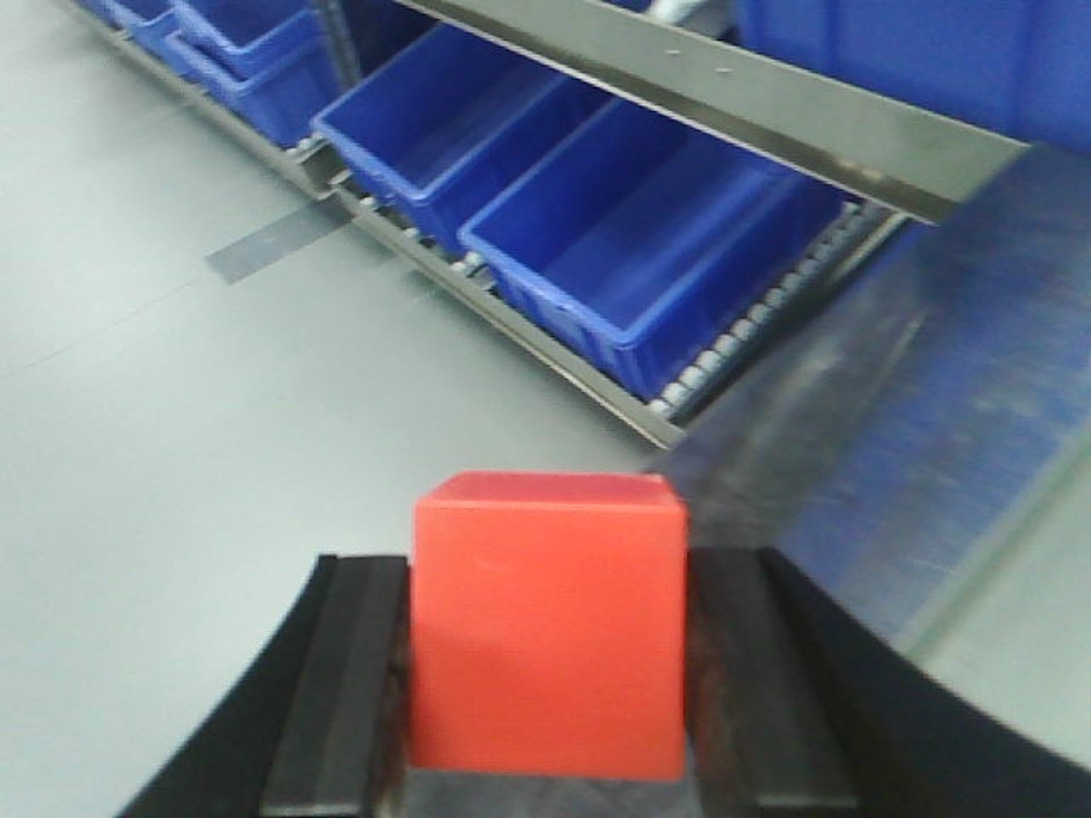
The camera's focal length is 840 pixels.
Edge to edge, the red block spans 3.4 centimetres.
The estimated depth of the red block from the camera is 10.6 centimetres.
